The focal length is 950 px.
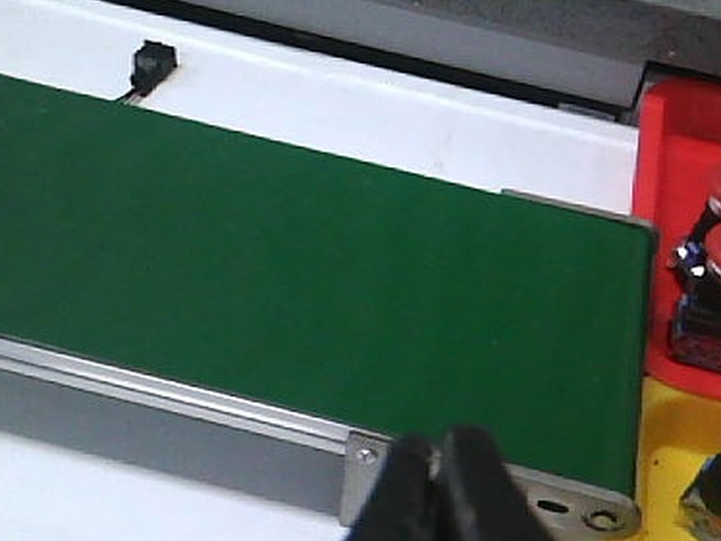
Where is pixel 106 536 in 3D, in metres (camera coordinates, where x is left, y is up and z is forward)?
(0.103, -0.109, 0.404)

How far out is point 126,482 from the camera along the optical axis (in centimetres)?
42.1

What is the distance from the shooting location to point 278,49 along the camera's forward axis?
641mm

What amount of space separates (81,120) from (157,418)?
14.9 cm

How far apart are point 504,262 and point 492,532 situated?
1.127 ft

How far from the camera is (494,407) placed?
37.4cm

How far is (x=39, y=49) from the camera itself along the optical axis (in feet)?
2.042

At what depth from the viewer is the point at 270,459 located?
430mm

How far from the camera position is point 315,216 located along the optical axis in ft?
1.433

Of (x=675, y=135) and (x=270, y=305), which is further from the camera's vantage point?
(x=675, y=135)

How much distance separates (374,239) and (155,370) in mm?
114

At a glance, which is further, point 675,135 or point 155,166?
point 675,135

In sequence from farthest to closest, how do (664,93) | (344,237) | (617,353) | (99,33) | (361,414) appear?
(99,33)
(664,93)
(344,237)
(617,353)
(361,414)

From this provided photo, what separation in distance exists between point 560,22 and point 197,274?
11.35 inches

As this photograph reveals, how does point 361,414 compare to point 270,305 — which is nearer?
point 361,414

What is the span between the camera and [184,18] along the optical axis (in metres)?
0.672

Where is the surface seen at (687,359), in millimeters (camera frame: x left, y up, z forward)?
(-165, -45, 470)

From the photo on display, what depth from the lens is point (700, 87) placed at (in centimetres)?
57.8

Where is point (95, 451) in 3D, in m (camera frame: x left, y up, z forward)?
(0.115, -0.079, 0.430)

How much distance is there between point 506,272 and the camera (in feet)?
1.385

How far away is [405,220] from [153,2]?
31.9 centimetres

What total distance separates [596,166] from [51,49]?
0.355 m

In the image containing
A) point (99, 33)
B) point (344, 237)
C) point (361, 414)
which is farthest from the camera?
point (99, 33)
